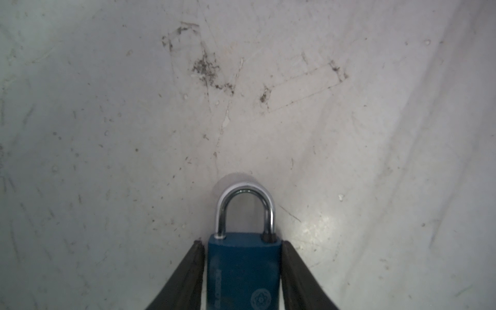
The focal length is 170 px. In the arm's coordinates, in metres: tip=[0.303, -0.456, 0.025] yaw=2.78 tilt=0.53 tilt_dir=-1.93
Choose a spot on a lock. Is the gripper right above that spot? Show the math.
Lock: at (243, 270)
Going straight down, the gripper lands at: (242, 253)
Gap right in the image: about 0.000 m
Gap up in the image: about -0.003 m
Image right, in the arm's axes = (cos(yaw), sin(yaw)) = (cos(2.78), sin(2.78)) = (-0.935, 0.354)
Image up, in the arm's axes = (-sin(yaw), cos(yaw)) = (-0.354, -0.935)
Move = gap right * image right + gap up * image up = 0.000 * (-0.935, 0.354) + (-0.003) * (-0.354, -0.935) = (0.001, 0.003) m
New position = tip + move = (0.303, -0.456) + (0.001, 0.003) = (0.304, -0.453) m
Distance to move = sqrt(0.001^2 + 0.003^2) = 0.003 m
Lined up (within 0.02 m)? 0.003 < 0.02, so yes
